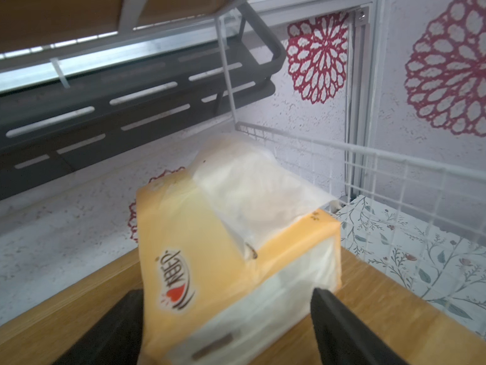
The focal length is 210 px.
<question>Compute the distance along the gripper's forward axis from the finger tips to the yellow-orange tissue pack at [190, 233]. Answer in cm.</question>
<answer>2.9 centimetres</answer>
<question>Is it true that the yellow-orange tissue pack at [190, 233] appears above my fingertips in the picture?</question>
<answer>yes</answer>
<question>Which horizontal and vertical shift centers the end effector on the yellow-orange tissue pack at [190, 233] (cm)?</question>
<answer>left: 2.1 centimetres and up: 1.4 centimetres</answer>
